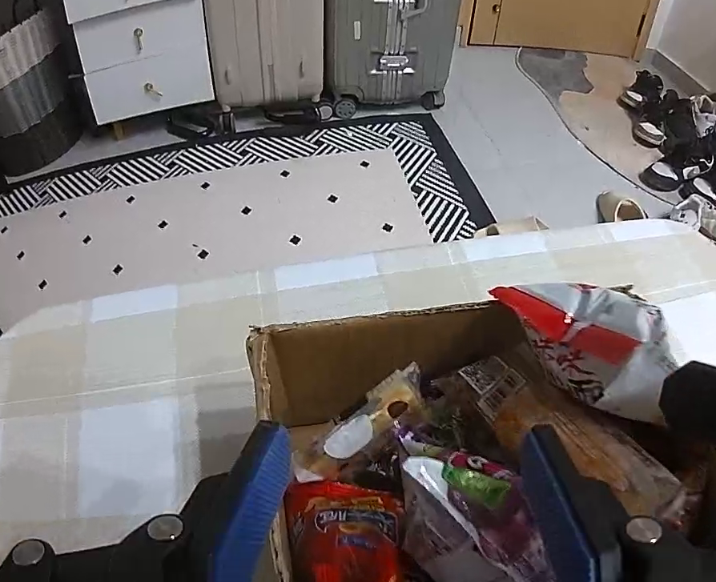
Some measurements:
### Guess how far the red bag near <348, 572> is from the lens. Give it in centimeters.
19.1

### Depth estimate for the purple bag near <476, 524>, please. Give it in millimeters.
182

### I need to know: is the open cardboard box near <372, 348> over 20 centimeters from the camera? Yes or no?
Yes

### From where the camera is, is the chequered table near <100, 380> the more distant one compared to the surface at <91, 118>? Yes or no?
No

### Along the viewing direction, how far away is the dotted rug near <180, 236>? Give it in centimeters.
127.5

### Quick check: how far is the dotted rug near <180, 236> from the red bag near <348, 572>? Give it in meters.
1.214

